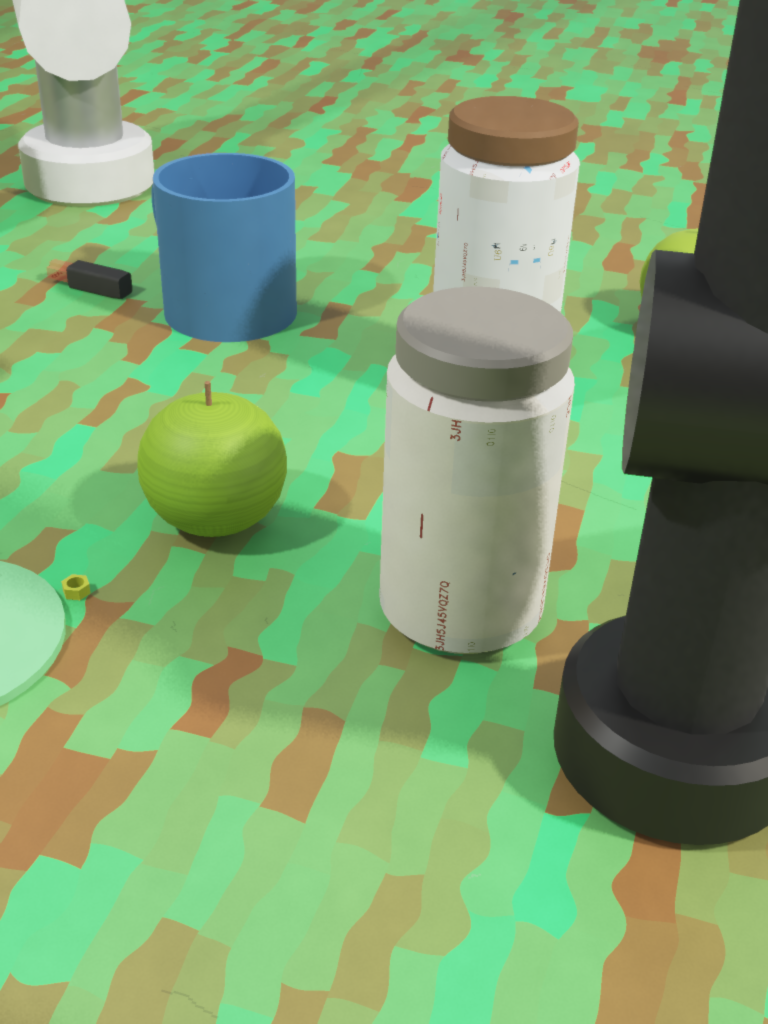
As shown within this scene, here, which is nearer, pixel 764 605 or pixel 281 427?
pixel 764 605

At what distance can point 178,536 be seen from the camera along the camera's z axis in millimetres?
499

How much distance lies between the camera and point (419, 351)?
37.8 cm

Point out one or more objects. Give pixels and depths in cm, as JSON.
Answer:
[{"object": "plug", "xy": [92, 278], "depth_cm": 68.2}, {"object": "jar", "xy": [473, 466], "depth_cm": 38.9}]

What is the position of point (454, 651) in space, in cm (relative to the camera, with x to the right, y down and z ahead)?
(2.6, 5.1, 43.5)

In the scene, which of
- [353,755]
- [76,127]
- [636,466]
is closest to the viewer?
[636,466]

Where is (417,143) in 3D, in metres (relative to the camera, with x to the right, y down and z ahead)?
(0.026, -0.290, 0.931)

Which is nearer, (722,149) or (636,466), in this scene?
(722,149)

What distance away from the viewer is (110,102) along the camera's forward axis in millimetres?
789

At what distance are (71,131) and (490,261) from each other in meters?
0.38

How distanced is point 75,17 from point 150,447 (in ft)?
1.31

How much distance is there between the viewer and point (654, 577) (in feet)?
1.14

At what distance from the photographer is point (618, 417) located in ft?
1.94

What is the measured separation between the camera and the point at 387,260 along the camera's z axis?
29.21 inches

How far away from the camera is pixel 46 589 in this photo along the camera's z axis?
46.1 centimetres

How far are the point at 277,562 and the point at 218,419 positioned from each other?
64 millimetres

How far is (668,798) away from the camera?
1.178ft

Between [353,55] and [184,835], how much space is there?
0.94 m
